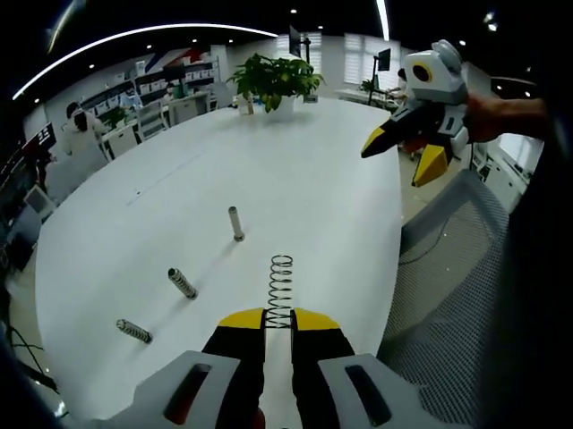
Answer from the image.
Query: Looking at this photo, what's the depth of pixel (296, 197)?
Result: Estimated at 35.6 centimetres.
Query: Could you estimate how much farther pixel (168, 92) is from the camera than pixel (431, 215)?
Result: Pixel (168, 92) is 322.5 centimetres farther back.
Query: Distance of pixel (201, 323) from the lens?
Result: It's roughly 18.9 centimetres from the lens.
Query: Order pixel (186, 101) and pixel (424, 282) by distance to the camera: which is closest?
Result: Pixel (424, 282), I think.
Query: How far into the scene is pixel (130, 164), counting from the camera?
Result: Estimated at 55.9 centimetres.
